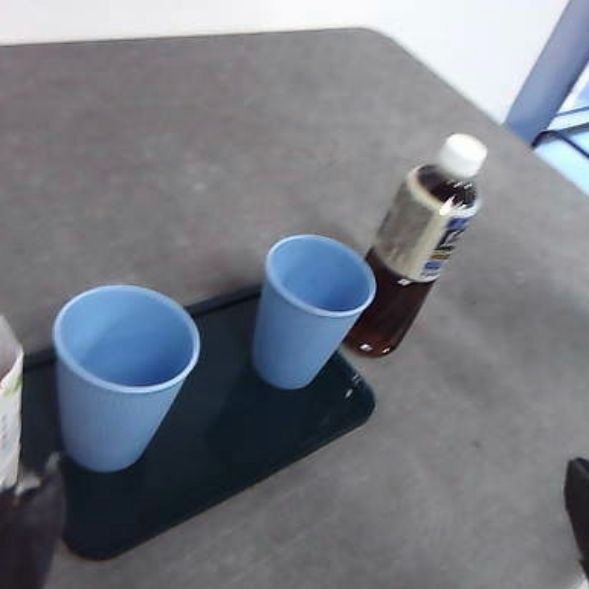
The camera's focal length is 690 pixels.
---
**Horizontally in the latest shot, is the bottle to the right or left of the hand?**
right

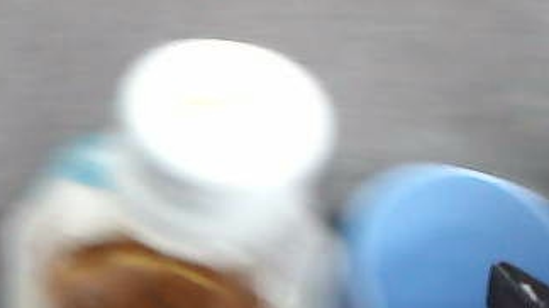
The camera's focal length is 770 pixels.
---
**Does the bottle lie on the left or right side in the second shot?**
left

